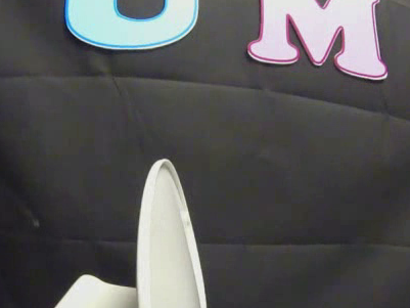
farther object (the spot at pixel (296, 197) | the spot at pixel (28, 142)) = spot at pixel (296, 197)
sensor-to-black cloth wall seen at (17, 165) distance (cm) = 64.4
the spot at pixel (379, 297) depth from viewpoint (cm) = 82.1
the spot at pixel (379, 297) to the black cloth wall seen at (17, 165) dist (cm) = 105.9
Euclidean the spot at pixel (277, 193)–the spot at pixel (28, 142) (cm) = 56.5
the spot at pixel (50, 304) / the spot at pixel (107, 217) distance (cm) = 31.8
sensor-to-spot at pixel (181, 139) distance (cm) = 70.5
